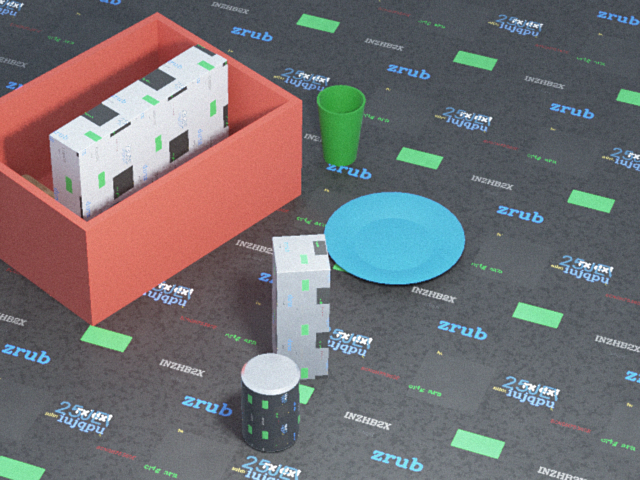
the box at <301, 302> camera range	2.93 m
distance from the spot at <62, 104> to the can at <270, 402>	0.66 m
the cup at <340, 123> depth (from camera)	3.30 m
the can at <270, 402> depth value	2.86 m
